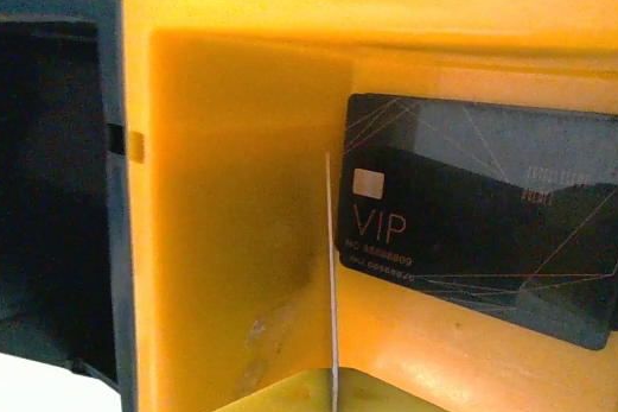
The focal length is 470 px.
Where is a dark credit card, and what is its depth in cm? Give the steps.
Location: (513, 214)
Endpoints: (492, 314), (515, 107)
Apparent size = √((515 - 492)² + (314 - 107)²) = 208 px
Physical size ≈ 5.9 cm
Distance = focal length · physical size / apparent size = 470 · 5.9 / 208 = 13.3 cm
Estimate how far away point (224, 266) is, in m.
0.125
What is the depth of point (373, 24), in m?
0.066
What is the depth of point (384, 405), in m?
0.074
